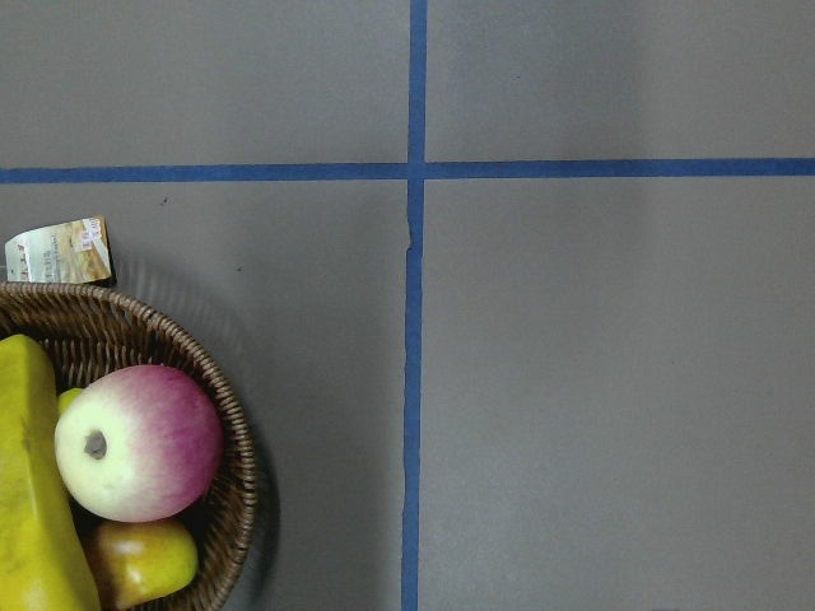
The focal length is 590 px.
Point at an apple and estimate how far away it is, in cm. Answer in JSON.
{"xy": [140, 435], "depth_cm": 28.4}
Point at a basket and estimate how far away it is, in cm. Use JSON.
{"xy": [94, 331], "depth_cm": 35.6}
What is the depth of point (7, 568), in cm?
26.3
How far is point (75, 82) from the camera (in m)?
0.374
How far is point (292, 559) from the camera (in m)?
0.361
